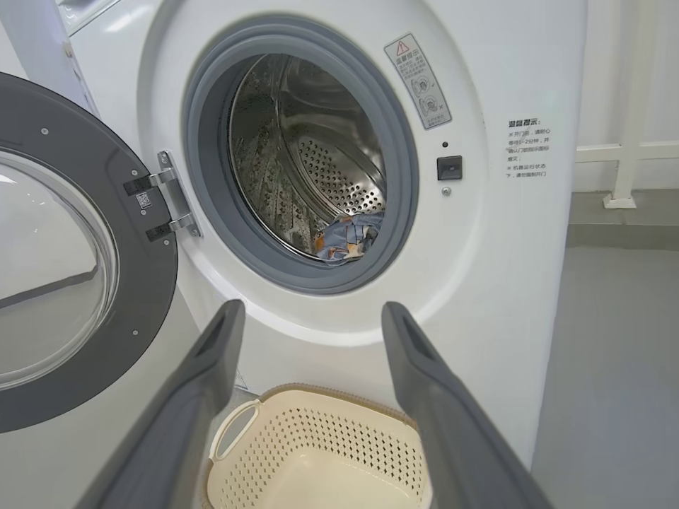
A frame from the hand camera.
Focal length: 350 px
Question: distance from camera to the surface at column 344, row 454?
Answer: Around 0.533 metres.

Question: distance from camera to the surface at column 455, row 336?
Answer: Around 0.389 metres.

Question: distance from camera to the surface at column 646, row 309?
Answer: Around 0.738 metres.

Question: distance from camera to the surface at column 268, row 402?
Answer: Around 0.522 metres.

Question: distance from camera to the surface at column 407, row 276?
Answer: Around 0.403 metres.

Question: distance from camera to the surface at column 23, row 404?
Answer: Around 0.402 metres.

